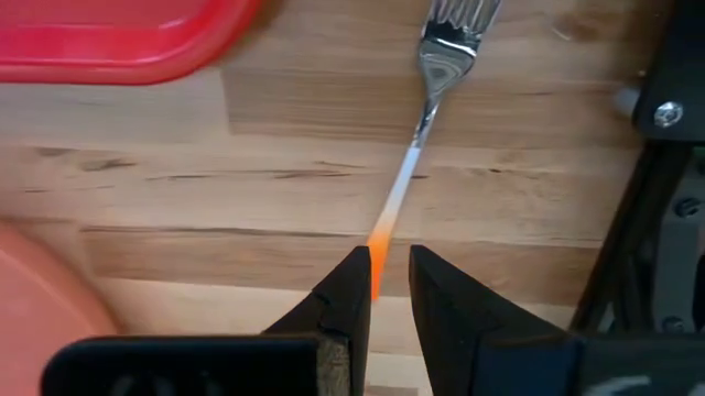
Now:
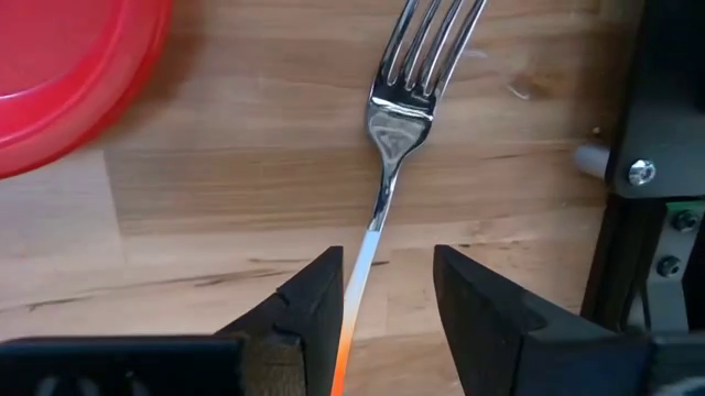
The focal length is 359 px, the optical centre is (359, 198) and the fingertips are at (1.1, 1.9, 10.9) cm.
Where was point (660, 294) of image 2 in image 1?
[673, 234]
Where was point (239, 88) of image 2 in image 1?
[319, 22]
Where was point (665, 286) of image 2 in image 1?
[681, 226]
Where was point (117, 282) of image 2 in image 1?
[225, 167]
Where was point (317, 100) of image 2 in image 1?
[379, 35]
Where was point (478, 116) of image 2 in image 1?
[520, 54]
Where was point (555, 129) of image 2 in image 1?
[595, 70]
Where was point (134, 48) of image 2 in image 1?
out of view
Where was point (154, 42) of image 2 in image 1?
out of view
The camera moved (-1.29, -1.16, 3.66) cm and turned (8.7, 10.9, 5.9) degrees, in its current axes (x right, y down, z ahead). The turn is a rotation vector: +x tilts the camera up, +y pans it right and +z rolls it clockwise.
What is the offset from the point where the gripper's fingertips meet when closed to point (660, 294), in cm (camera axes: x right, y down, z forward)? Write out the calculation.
In image 1: (673, 234)
Lens distortion: small
With the camera's turn undone = (673, 234) rotated by (-8.7, -10.9, -5.9) degrees = (577, 256)
Parallax in x = 577 - 660 = -83 px
Pixels from centre = 577 - 359 = 218 px
Depth = (focal length · move right - pixels from centre · move ahead) / parallax = (359 · (-1.29) - 218 · 3.66) / (-83) = (-463.11 - 797.88) / (-83) = -1260.99 / (-83) = 15.2 cm
Right of the camera ≈ 12.9 cm
Down from the camera ≈ 4.1 cm
From the fingertips = (right, down, depth) - fingertips = (12.9, 4.1, 15.2) - (1.1, 1.9, 10.9) = (11.8, 2.2, 4.3) cm
Between the fingers? no
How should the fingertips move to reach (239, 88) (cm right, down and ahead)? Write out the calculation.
In image 1: (319, 22)
Lens distortion: small
With the camera's turn undone = (319, 22) rotated by (-8.7, -10.9, -5.9) degrees = (237, 88)
Parallax in x = 237 - 239 = -2 px, too small to triangulate
Depth by eye ≈ 12.2 cm
Right of the camera = (x - centre x) · depth / focal length = (239 - 359) · 12.2 / 359 = -4.1 cm
Down from the camera = (y - centre y) · depth / focal length = (88 - 198) · 12.2 / 359 = -3.7 cm
From the fingertips = (right, down, depth) - fingertips = (-4.1, -3.7, 12.2) - (1.1, 1.9, 10.9) = (-5.2, -5.6, 1.3) cm
Between the fingers? no
